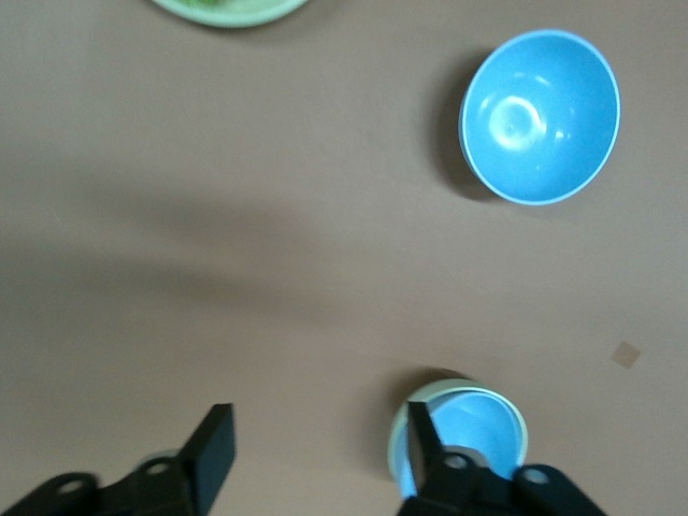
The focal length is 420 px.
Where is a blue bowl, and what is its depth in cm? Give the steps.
Position in the image: (541, 108)
Opposite edges: (485, 61), (597, 173)
Size in the image = √((597 - 485)² + (173 - 61)²) = 158 px
Real size ≈ 13.6 cm
Distance from the camera = focal length · real size / size in the image = 420 · 13.6 / 158 = 36.2 cm
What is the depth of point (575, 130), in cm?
37.1
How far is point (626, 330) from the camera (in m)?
0.447
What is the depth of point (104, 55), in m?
0.341
